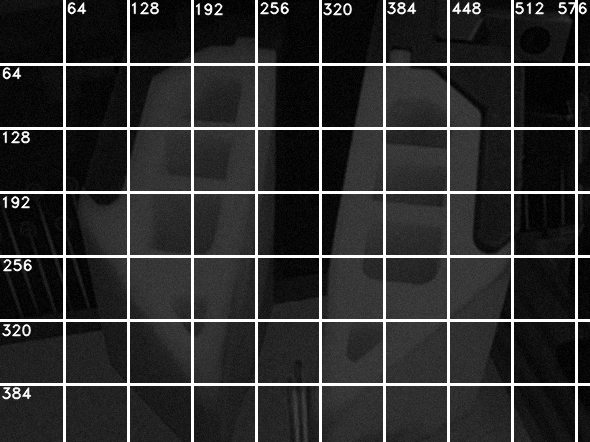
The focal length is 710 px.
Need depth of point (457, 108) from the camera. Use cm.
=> 11.3
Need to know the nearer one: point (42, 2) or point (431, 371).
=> point (431, 371)
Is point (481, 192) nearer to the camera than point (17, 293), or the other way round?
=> point (481, 192)
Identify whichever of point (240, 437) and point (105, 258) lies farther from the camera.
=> point (240, 437)
